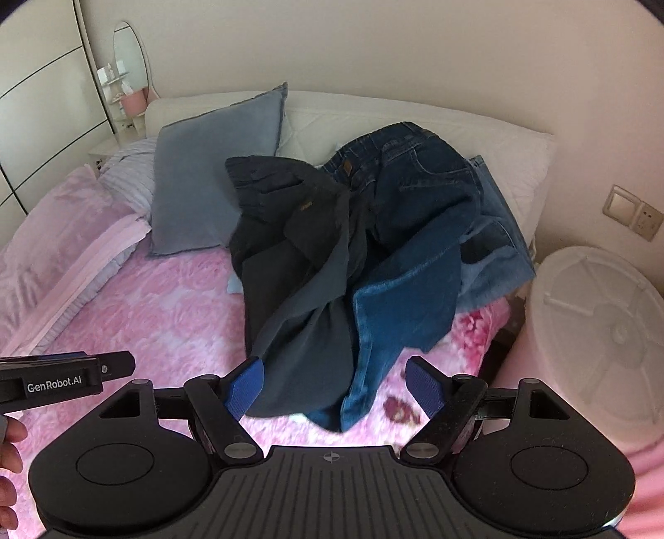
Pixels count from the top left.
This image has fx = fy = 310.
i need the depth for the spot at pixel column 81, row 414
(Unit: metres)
It's roughly 0.503 metres from the lens.

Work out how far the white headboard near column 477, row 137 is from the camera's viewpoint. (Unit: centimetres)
51.4 centimetres, roughly.

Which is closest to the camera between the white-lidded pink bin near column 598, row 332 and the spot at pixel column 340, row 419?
I'd say the spot at pixel column 340, row 419.

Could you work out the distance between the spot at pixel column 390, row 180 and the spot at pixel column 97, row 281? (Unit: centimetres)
My estimate is 83.8 centimetres.

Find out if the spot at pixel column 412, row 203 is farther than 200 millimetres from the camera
Yep

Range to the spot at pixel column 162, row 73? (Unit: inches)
Maybe 42.1 inches.

